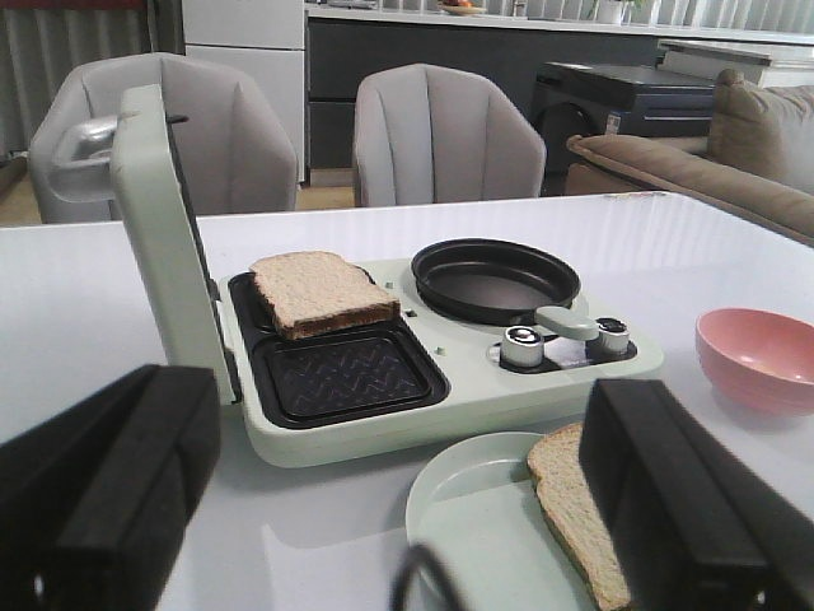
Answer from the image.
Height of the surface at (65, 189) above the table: 20.8 centimeters.
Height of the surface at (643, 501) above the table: 26.3 centimeters.
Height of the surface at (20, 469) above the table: 27.0 centimeters.
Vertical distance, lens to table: 32.3 centimeters.
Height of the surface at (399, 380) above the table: 5.5 centimeters.
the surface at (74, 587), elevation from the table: 26.2 centimeters.
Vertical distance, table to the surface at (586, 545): 1.8 centimeters.
